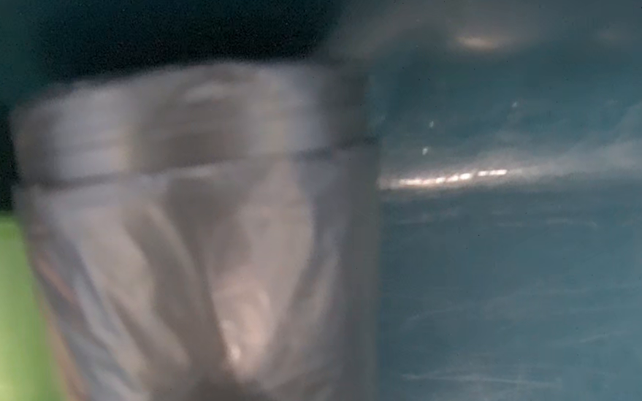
point-to-point distance the surface at x=551, y=309–the surface at x=458, y=318	2 cm.
the surface at x=617, y=326 / the surface at x=475, y=182 distance	4 cm.
distance from camera to the surface at x=458, y=318	11 cm.
Euclidean the surface at x=529, y=325–the surface at x=583, y=126	4 cm.
depth reading for the surface at x=617, y=326	11 cm.
the surface at x=475, y=182 depth value	10 cm.
the surface at x=583, y=126 camera depth	10 cm.
